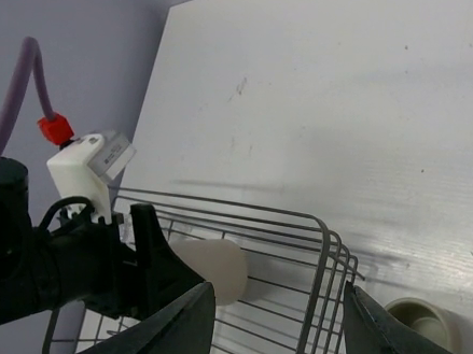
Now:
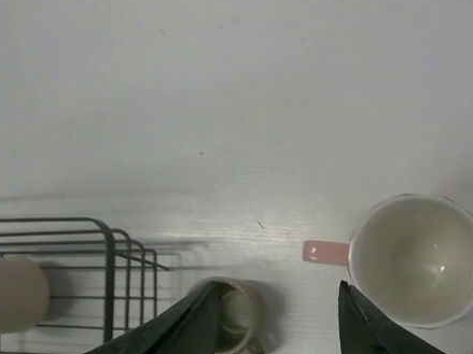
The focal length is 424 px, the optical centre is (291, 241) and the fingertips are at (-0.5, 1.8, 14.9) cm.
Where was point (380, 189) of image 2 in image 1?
out of view
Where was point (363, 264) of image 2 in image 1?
out of view
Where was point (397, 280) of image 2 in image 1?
out of view
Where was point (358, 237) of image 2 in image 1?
out of view
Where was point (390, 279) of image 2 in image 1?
out of view
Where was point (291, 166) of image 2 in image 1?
out of view
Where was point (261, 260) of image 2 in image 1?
[465, 293]
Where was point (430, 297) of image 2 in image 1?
out of view
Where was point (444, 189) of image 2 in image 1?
out of view
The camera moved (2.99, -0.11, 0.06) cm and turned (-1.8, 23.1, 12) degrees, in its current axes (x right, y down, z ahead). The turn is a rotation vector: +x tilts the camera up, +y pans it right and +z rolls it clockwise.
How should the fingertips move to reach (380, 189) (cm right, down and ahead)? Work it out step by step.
In image 1: out of view, so can't triangulate
Depth ~ 37.4 cm
Right of the camera = (x - centre x) * depth / focal length = (380 - 291) * 37.4 / 424 = 7.9 cm
Down from the camera = (y - centre y) * depth / focal length = (189 - 241) * 37.4 / 424 = -4.6 cm
Offset = (right, down, depth) - fingertips = (7.9, -4.6, 37.4) - (-0.5, 1.8, 14.9) = (8.4, -6.4, 22.5) cm
Between the fingers? no
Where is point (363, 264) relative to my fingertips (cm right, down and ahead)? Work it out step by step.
In image 1: out of view, so can't triangulate
Depth ~ 26.6 cm
Right of the camera = (x - centre x) * depth / focal length = (363 - 291) * 26.6 / 424 = 4.5 cm
Down from the camera = (y - centre y) * depth / focal length = (264 - 241) * 26.6 / 424 = 1.4 cm
Offset = (right, down, depth) - fingertips = (4.5, 1.4, 26.6) - (-0.5, 1.8, 14.9) = (5.0, -0.4, 11.7) cm
Between the fingers? no
